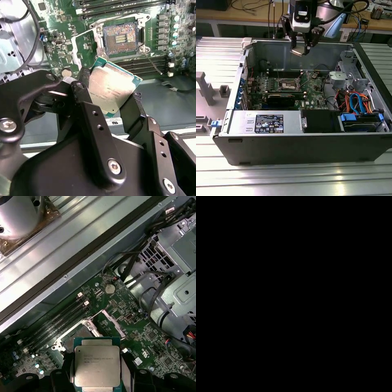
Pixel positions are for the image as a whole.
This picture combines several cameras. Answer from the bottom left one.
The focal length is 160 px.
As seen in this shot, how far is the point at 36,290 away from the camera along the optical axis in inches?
6.90

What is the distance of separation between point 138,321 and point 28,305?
224 mm

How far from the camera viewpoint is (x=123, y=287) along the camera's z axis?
0.33 m

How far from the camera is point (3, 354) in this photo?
308 mm

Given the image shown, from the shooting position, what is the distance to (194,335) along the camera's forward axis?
284 mm

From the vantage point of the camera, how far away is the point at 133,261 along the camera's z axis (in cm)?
34.2

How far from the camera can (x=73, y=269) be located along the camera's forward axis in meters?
0.18

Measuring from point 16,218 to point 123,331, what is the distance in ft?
0.99

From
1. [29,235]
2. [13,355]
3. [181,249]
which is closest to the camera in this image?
[181,249]

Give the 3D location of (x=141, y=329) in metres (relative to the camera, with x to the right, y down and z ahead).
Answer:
(0.087, 0.070, 0.325)

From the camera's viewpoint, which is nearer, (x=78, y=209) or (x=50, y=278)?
(x=50, y=278)

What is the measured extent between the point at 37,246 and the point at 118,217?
197 mm

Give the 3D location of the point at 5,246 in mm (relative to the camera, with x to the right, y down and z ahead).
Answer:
(-207, -106, 347)

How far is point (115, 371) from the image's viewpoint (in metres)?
0.15

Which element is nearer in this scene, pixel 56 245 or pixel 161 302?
pixel 161 302

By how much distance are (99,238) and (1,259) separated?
0.28m

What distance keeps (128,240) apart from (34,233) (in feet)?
0.71

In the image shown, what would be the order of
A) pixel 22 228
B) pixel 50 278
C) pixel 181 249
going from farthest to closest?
pixel 22 228
pixel 181 249
pixel 50 278

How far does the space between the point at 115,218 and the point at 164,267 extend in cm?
16.6

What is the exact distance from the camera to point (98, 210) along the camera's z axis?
14.60 inches

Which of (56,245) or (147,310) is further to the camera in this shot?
(56,245)

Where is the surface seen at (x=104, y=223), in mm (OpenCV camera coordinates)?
(14, -160, 368)

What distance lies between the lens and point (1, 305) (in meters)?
0.34
